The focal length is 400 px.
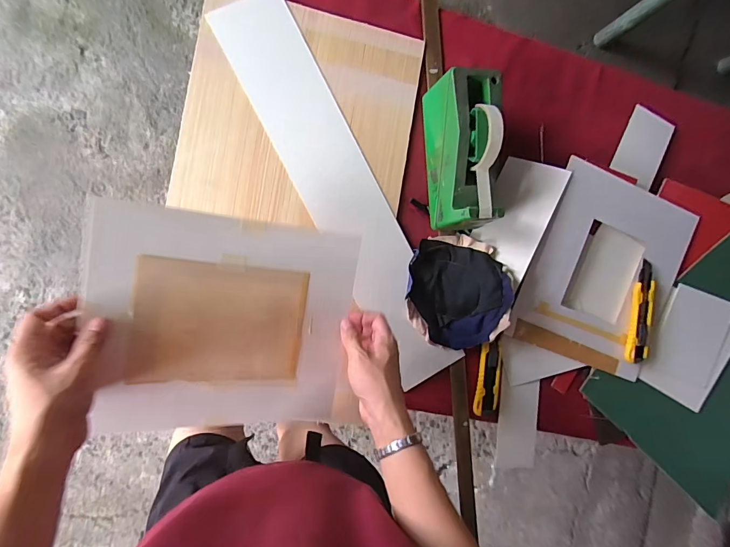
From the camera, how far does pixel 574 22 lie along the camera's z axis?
144.8 centimetres

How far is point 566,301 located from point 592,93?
341 millimetres

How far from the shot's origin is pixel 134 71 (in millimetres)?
1221

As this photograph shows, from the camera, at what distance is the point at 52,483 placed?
32.8cm

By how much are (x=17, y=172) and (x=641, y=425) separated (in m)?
1.841

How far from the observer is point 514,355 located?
61.5cm

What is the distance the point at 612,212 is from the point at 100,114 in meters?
1.365

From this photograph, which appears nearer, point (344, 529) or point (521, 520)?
point (344, 529)

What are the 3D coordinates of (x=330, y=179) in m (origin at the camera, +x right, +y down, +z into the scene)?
(-0.051, -0.138, 0.585)

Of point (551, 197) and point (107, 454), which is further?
point (107, 454)

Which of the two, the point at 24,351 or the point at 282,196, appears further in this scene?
the point at 282,196

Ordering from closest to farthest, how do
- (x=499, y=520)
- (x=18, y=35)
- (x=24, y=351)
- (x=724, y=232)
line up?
(x=24, y=351)
(x=724, y=232)
(x=18, y=35)
(x=499, y=520)

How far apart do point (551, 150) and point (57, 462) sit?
714mm

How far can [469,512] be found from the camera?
606mm

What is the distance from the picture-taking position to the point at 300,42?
1.846 ft

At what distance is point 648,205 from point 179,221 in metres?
0.689

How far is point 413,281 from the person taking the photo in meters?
0.582

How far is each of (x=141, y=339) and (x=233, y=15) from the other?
0.446 m

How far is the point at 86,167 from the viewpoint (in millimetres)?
1177

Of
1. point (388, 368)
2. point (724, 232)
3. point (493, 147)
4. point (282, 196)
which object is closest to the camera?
point (388, 368)

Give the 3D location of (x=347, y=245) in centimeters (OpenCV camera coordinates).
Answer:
(-2.3, -3.6, 51.1)

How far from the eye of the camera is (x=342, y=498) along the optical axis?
405 millimetres

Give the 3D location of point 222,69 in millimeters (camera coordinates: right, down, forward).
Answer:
(-193, -277, 541)
